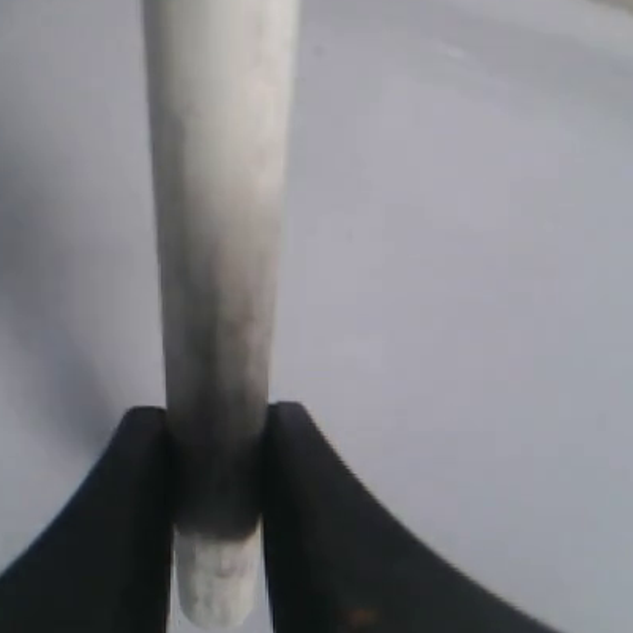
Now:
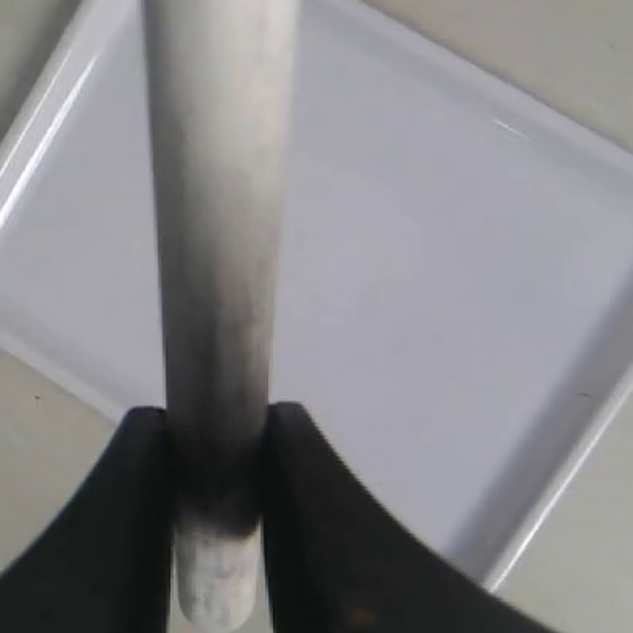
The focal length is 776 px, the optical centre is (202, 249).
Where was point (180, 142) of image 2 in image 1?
moved
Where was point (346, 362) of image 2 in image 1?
hidden
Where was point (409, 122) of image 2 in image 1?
[383, 122]
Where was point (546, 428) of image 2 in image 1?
out of view
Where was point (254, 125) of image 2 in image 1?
moved
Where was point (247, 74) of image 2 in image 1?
moved
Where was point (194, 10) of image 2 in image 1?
moved
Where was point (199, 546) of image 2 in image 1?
moved
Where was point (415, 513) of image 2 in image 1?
out of view
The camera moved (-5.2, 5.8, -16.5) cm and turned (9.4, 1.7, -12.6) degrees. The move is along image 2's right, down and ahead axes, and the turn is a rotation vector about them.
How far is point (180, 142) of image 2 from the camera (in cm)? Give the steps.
Same point in image 1: it moved, so can't triangulate
Estimated depth ≈ 8.0 cm
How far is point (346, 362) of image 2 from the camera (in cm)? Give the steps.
Same point in image 1: hidden, so can't triangulate
Estimated depth ≈ 31.6 cm
